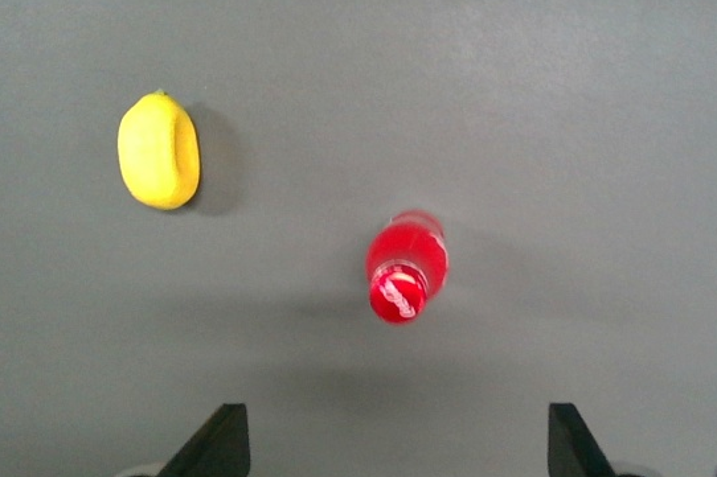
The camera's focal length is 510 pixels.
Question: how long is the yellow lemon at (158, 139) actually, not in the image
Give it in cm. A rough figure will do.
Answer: 8 cm

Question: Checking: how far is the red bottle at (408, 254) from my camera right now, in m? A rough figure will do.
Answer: 0.26 m

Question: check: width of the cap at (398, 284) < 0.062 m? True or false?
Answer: true

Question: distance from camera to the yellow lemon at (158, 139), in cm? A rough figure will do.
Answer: 36 cm

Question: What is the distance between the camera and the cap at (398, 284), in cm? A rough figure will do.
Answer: 23 cm

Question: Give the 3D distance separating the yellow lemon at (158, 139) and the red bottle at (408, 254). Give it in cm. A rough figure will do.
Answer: 22 cm

